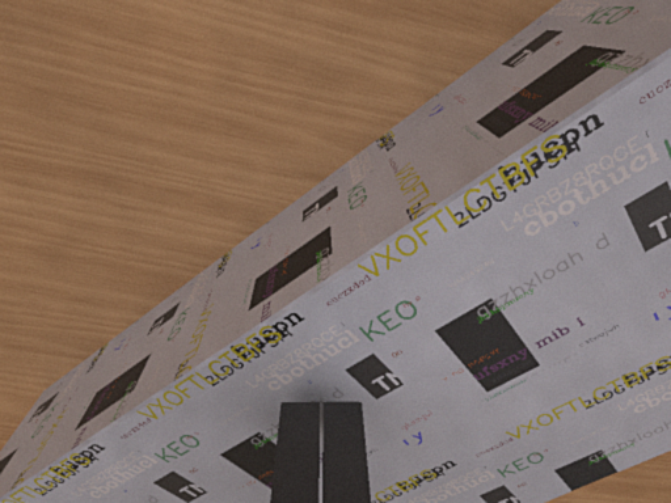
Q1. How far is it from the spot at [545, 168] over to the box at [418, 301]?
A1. 3.4 cm

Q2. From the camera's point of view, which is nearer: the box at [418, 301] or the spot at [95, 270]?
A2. the box at [418, 301]

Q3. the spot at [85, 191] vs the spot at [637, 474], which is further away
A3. the spot at [637, 474]

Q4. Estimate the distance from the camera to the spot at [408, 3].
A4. 11.2 cm

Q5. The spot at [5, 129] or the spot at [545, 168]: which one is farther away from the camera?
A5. the spot at [5, 129]

